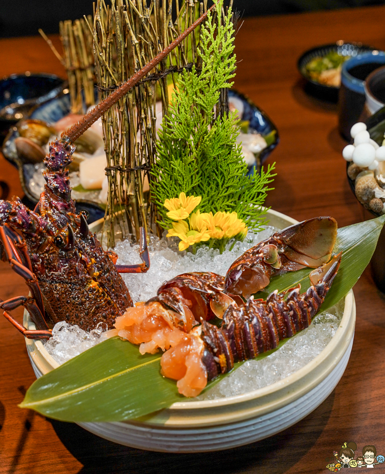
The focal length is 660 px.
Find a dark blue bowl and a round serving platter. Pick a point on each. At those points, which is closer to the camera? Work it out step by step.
Dark blue bowl: at (63, 109), depth ≈ 76.9 cm
Round serving platter: at (227, 410), depth ≈ 42.9 cm
Comparison: 42.9 < 76.9
Closer: round serving platter
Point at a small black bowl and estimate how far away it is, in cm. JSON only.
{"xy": [323, 52], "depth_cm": 84.9}
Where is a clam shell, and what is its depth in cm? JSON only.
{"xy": [36, 130], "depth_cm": 70.1}
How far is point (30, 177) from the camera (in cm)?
67.3
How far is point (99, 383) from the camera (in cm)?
44.5
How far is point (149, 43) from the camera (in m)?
0.494
